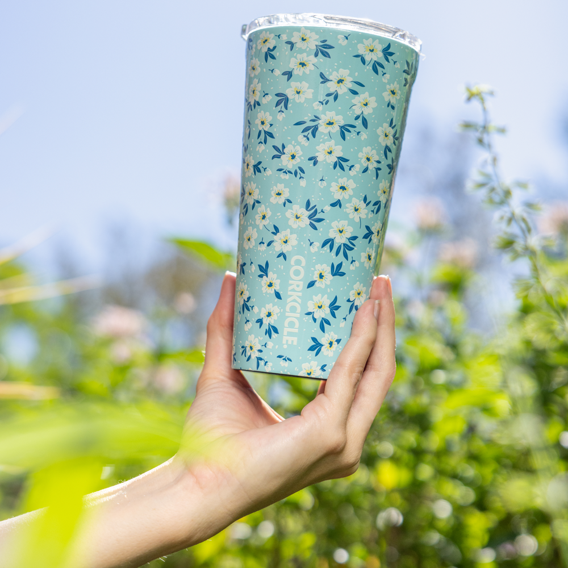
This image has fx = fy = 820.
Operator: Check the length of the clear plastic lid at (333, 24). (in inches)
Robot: about 3.3 in
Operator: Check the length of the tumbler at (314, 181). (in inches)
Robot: about 6.8 in
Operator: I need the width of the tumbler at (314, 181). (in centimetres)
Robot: about 7.1 cm
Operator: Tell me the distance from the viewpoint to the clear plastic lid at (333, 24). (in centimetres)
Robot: about 37.8 cm
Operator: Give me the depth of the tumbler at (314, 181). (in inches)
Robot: about 15.0 in
